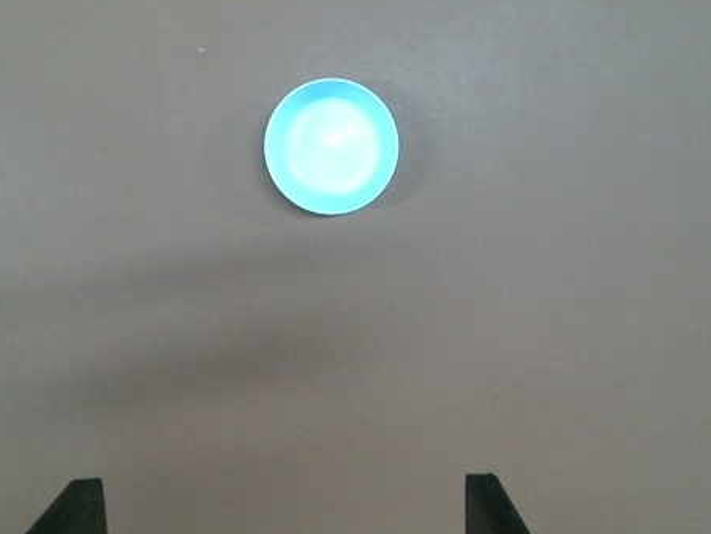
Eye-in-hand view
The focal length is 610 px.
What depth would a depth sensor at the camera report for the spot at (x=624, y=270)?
0.618 metres
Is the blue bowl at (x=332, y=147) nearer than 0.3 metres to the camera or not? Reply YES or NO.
NO
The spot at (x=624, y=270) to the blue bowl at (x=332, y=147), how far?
0.314 metres
